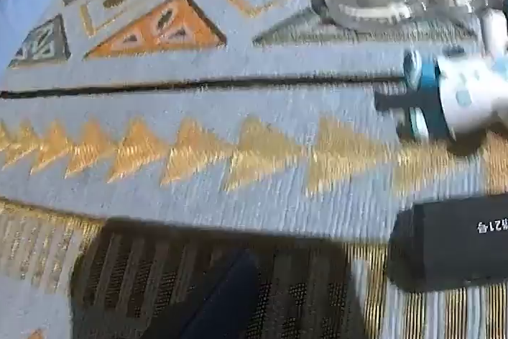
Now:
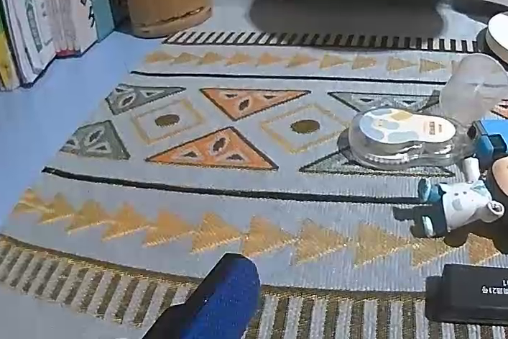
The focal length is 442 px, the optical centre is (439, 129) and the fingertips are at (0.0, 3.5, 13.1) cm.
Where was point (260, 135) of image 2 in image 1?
out of view
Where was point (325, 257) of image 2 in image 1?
[267, 178]
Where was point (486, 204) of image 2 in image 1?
out of view
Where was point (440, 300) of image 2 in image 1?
[415, 257]
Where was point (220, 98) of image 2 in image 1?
out of view
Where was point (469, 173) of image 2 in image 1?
[489, 40]
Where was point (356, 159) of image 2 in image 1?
[334, 17]
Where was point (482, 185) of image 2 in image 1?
out of view
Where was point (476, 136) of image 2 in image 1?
out of view
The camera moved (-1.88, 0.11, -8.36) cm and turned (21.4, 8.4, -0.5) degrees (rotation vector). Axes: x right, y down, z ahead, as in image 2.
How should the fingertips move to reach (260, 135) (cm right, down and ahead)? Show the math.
Same point in image 1: out of view, so can't triangulate
Depth ≈ 25.3 cm
Right of the camera ≈ -10.9 cm
Down from the camera ≈ 0.4 cm
From the fingertips = (right, down, depth) - fingertips = (-10.9, 0.4, 25.3) - (0.0, 3.5, 13.1) = (-10.9, -3.1, 12.2) cm
Between the fingers? no
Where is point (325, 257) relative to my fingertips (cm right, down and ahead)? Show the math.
Same point in image 1: (267, 178)
Lens distortion: large, but it mostly cancels out here
Corrected for the turn = (267, 178) rotated by (-21.4, -8.4, 0.5) degrees = (157, 371)
Parallax in x = 157 - 325 = -168 px
Pixels from centre = 157 - 439 = -282 px
Depth = (focal length * move right - pixels from centre * move ahead) / parallax = (442 * (-1.88) - (-282) * (-8.36)) / (-168) = (-830.96 - 2357.52) / (-168) = -3188.48 / (-168) = 19.0 cm
Right of the camera ≈ -5.2 cm
Down from the camera ≈ 5.8 cm
From the fingertips = (right, down, depth) - fingertips = (-5.2, 5.8, 19.0) - (0.0, 3.5, 13.1) = (-5.2, 2.3, 5.9) cm
Between the fingers? no
